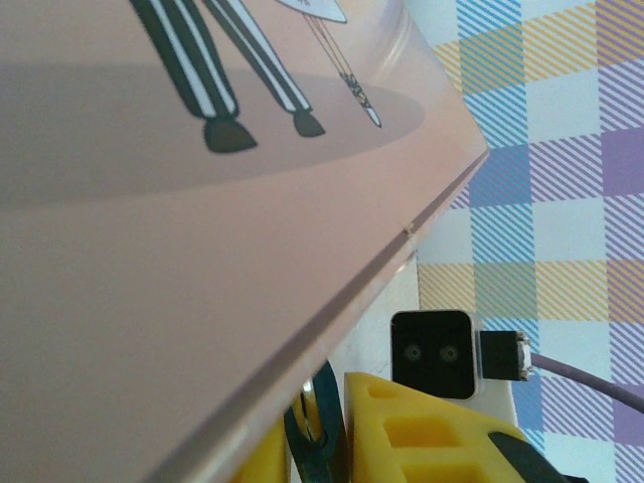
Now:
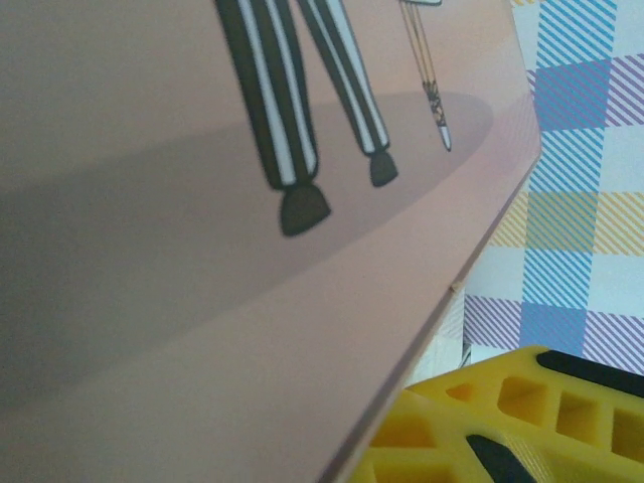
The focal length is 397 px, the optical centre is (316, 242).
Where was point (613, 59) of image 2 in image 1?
[530, 145]
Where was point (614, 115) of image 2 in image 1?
[538, 192]
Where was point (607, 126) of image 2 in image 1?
[533, 201]
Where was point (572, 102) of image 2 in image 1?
[501, 180]
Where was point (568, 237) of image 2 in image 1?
[513, 304]
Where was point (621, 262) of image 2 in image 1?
[563, 326]
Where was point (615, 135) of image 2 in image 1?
[541, 208]
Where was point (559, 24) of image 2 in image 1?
[482, 114]
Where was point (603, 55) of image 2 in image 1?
[521, 141]
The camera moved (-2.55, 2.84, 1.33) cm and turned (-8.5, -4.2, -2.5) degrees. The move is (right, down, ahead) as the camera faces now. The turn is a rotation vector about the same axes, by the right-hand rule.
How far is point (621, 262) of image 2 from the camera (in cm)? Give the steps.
In image 1: (563, 326)
Lens distortion: small
Without the rotation = (563, 326) rotated by (8.5, 4.2, 2.5) degrees = (596, 280)
Disparity in x = 596 − 621 = -25 px
Pixels from centre = 596 − 316 = 280 px
Depth = (focal length × move right − pixels from centre × move ahead) / disparity = (397 × (-2.55) − 280 × 1.33) / (-25) = (-1012.35 − 372.4) / (-25) = -1384.75 / (-25) = 55.4 cm
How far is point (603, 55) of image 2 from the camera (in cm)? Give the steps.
In image 1: (521, 141)
Lens distortion: small
Without the rotation = (521, 141) rotated by (8.5, 4.2, 2.5) degrees = (577, 80)
Disparity in x = 577 − 603 = -26 px
Pixels from centre = 577 − 316 = 261 px
Depth = (focal length × move right − pixels from centre × move ahead) / disparity = (397 × (-2.55) − 261 × 1.33) / (-26) = (-1012.35 − 347.13) / (-26) = -1359.48 / (-26) = 52.3 cm
